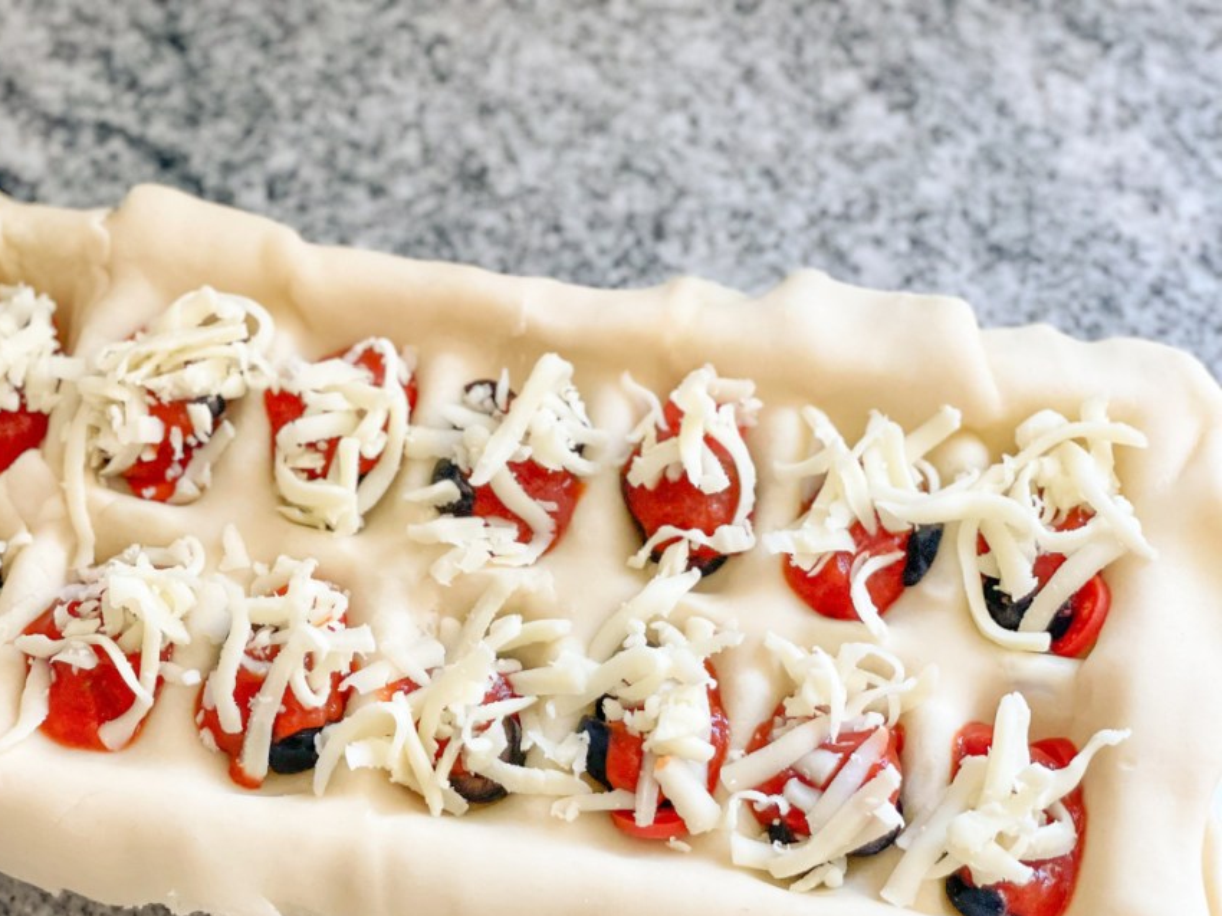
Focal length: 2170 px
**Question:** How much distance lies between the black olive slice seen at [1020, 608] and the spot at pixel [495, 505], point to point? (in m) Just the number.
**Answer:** 0.096

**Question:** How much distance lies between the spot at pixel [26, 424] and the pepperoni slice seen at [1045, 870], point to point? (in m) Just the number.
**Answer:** 0.204

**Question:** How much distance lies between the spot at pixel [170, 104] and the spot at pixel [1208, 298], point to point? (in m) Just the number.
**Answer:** 0.237

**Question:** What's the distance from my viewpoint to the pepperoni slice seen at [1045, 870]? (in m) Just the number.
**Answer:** 0.369

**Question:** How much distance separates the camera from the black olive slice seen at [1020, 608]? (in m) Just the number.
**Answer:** 0.386

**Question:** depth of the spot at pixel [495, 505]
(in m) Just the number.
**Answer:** 0.397

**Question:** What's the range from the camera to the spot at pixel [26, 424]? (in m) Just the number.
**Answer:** 0.413

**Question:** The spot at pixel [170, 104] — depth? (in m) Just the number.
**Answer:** 0.499

